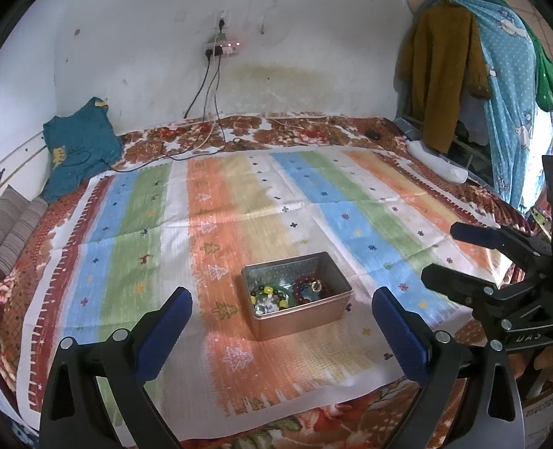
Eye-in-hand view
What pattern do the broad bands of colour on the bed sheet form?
Stripes
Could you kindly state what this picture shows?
The picture shows black gripper parts near an open metallic-looking box of small, colourful items on a bed.
Does the striped cloth at pixel column 219, row 213 fall at a range of less than 700 mm from the camera? Return a boolean.
True
Tell me how far into the scene the metal tin at pixel column 299, row 317 sits, measured from the camera.
279 mm.
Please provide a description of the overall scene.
The photo shows a bed against a pale wall, covered with a multicoloured sheet over a brown floral blanket. An open rectangular container holding small, bead-like items rests on the sheet, with black gripper parts visible at the lower left and on the right. Garments hang at the upper right, and a cable runs down from an electrical outlet on the wall.
